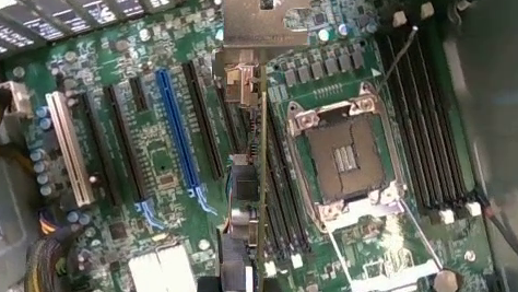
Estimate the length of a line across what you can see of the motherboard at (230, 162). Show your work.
Actual size ≈ 31.7 cm
Opposite edges: (40, 211), (456, 106)
Size in the image = √((456 − 40)² + (211 − 106)²) = 429 px
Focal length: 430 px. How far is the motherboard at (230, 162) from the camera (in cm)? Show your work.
Depth = focal length × actual size ÷ size in the image = 430 × 31.7 ÷ 429 = 31.8 cm
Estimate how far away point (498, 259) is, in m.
0.32
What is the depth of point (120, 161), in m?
0.33
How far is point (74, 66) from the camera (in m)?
0.33
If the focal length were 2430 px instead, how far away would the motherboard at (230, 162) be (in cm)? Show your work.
Depth = focal length × actual size ÷ size in the image = 2430 × 31.7 ÷ 429 = 179.6 cm
